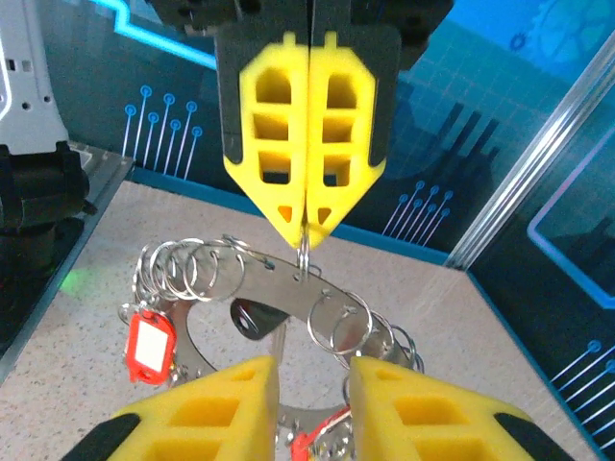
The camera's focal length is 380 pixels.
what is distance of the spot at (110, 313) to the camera Looks like 397 mm.
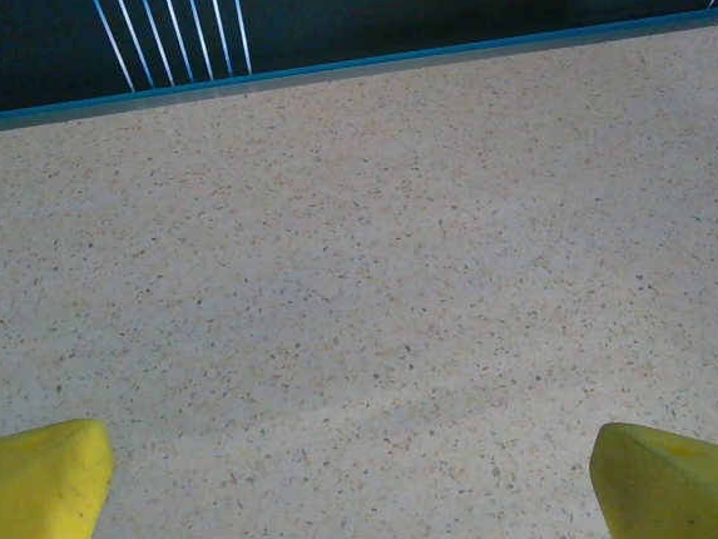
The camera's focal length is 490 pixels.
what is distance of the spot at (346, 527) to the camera Looks like 250 mm.
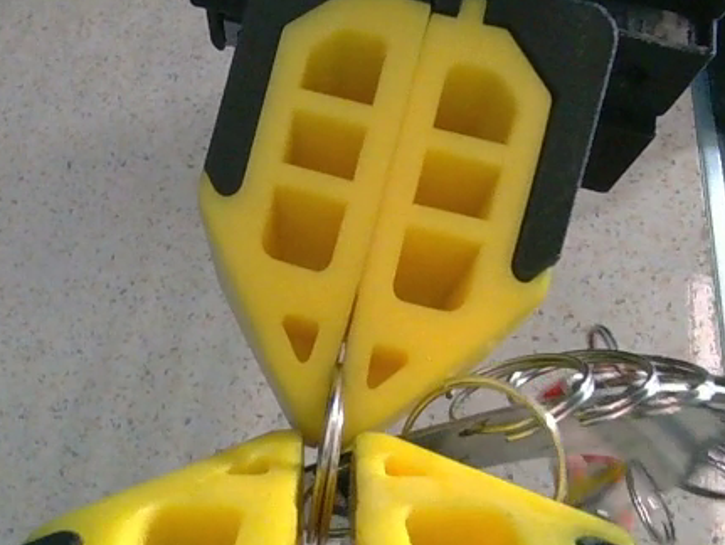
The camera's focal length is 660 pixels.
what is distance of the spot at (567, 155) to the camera Looks like 91 mm.
